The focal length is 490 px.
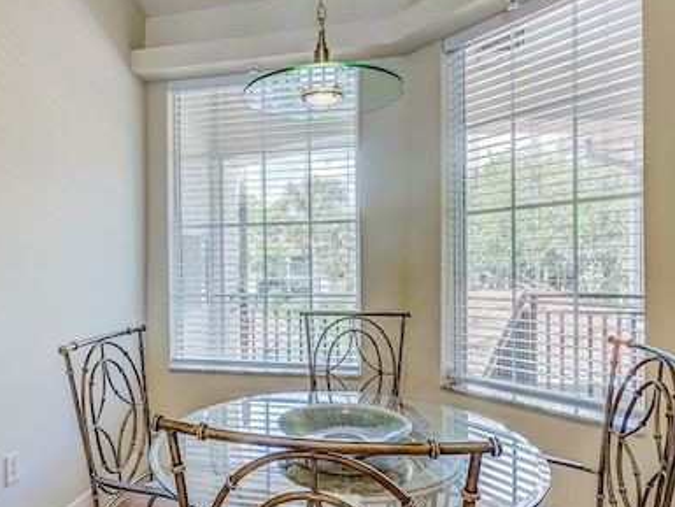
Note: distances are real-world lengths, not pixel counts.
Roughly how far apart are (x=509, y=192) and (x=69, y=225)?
6.92 feet

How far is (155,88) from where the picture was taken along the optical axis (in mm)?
2950

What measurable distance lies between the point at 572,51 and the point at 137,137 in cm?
226

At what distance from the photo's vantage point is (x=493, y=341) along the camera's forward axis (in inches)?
99.9

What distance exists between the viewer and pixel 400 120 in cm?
281

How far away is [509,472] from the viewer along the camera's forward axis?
1.49 meters

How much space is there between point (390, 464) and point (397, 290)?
1423 millimetres

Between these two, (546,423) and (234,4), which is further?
(234,4)

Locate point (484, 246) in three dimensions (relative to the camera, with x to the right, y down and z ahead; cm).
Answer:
(71, -3, 259)

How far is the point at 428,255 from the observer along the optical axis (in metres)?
2.71

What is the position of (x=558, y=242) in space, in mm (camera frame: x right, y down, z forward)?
(943, -41, 2339)

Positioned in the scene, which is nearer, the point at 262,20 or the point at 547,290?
the point at 547,290

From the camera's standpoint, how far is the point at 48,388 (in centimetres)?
199

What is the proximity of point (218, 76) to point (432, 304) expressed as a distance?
5.99 ft

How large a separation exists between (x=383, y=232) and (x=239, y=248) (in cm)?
86

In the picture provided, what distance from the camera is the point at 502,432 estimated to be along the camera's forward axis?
1.81 metres

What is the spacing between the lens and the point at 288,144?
2926 millimetres

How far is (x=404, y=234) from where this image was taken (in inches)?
110

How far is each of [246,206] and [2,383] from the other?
64.8 inches

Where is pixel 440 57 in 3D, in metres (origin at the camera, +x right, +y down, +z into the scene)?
(0.51, -1.02, 2.71)
